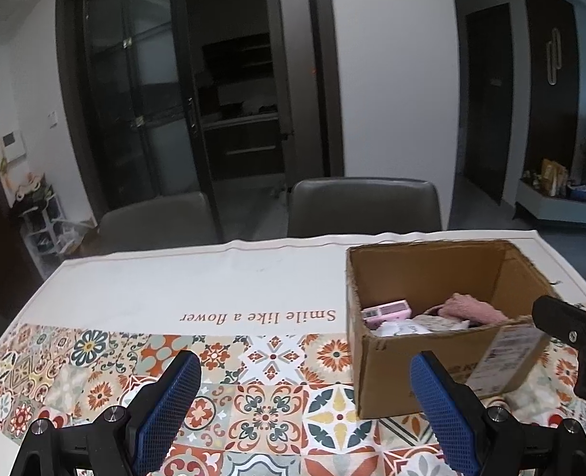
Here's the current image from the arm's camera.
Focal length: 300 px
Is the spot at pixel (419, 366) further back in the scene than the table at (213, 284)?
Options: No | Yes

No

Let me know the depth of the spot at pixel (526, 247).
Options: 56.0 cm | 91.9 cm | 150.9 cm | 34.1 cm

56.0 cm

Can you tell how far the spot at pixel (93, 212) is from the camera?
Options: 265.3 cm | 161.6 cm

161.6 cm

